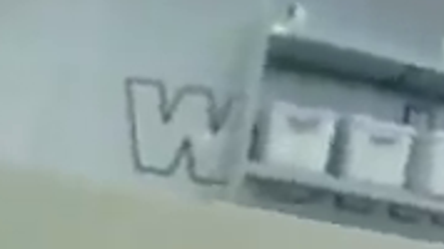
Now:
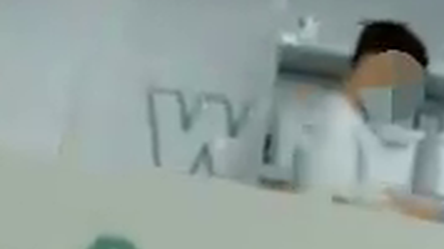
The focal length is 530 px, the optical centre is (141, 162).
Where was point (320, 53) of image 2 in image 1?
[309, 43]
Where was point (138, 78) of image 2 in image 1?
[118, 68]
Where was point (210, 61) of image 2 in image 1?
[194, 51]
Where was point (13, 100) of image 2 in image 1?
out of view
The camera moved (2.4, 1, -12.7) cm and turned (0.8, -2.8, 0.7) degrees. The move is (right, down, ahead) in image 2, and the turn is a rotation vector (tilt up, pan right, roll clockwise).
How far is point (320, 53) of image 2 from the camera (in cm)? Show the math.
Match in image 1: (309, 43)
Lens distortion: too large to triangulate
Depth by eye ~ 210.3 cm
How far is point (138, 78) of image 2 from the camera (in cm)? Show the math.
Match in image 1: (118, 68)
Lens distortion: small
Corrected for the turn = (118, 68) rotated by (-0.8, 2.8, -0.7) degrees = (143, 76)
Shift in x = 143 - 138 = 5 px, too small to triangulate
Depth by eye ~ 280.1 cm
